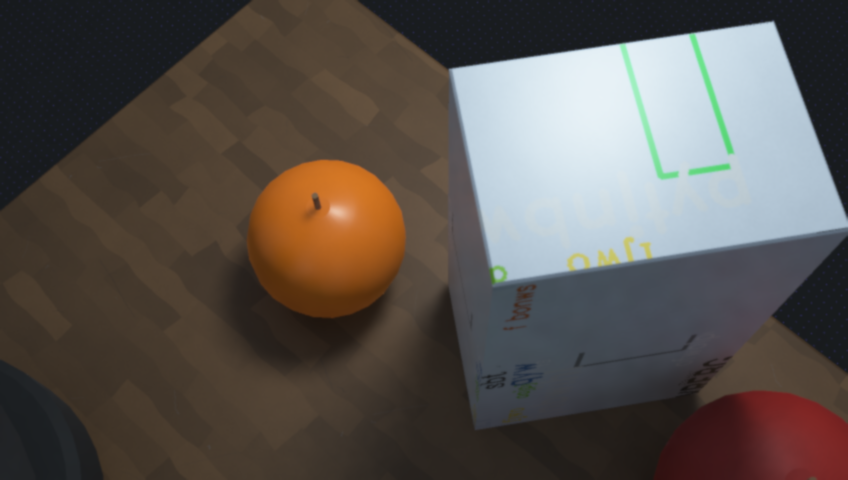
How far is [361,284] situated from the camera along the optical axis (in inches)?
14.78

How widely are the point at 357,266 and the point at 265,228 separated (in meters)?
0.039

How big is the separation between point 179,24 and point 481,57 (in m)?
0.382

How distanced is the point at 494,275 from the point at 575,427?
0.171 metres

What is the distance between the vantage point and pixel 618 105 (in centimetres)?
26.2

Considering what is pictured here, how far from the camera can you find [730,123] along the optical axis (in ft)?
0.851

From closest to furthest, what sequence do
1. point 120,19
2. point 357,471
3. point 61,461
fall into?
point 61,461 → point 357,471 → point 120,19

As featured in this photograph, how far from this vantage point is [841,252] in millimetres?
1067

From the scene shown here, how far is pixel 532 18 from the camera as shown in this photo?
3.942 ft

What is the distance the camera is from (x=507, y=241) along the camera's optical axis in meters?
0.247

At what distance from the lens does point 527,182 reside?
9.98 inches

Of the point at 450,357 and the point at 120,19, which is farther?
the point at 120,19

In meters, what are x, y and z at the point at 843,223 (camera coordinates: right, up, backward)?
(0.108, 0.004, -0.247)

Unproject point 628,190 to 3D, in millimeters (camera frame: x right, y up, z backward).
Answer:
(54, 13, -252)

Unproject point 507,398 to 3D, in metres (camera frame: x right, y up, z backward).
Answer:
(0.031, -0.058, -0.353)

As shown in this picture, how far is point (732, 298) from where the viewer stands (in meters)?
0.284

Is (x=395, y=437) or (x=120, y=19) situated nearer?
(x=395, y=437)

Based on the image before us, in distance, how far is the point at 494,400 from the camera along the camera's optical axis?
35.3 cm

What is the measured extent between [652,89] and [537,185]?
44 millimetres

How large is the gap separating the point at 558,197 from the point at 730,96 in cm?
5.7

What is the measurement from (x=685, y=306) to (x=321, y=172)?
0.159 m

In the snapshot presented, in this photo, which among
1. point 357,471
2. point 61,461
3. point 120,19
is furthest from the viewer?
point 120,19
